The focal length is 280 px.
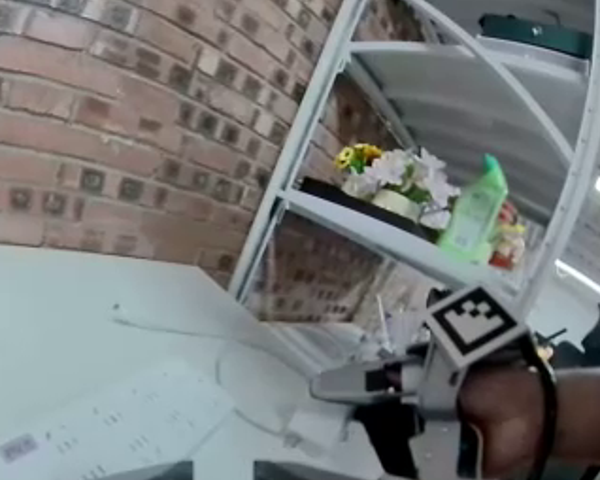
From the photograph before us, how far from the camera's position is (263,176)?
761 mm

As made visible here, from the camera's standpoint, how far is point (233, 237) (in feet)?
2.48

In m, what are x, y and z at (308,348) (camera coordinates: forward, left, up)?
(0.878, -0.038, -0.341)

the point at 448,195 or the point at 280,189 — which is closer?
the point at 448,195

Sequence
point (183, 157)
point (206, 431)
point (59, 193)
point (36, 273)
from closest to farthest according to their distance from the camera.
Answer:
1. point (206, 431)
2. point (36, 273)
3. point (59, 193)
4. point (183, 157)

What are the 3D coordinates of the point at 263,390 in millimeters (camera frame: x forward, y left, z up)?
(325, 39, -188)

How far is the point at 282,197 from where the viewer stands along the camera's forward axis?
71.3 cm

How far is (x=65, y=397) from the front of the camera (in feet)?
0.52

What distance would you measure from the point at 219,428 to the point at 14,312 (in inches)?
11.18

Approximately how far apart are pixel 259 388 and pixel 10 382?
0.28 m

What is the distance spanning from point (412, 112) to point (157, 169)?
0.81 metres

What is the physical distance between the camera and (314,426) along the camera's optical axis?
24.4cm

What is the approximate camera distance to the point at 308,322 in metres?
1.20

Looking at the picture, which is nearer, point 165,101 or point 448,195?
point 165,101

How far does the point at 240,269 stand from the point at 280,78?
488mm

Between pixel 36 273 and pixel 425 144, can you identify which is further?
pixel 425 144

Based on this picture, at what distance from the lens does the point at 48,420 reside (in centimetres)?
12.1

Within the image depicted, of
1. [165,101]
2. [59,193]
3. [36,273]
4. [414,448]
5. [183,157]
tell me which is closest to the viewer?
[414,448]

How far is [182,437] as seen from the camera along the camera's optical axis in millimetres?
184

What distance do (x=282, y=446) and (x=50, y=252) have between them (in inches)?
20.44

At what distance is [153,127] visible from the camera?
1.693 feet

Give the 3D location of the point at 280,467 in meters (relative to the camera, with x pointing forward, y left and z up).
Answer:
(0.078, 0.002, -0.077)

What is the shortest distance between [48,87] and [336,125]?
0.74m
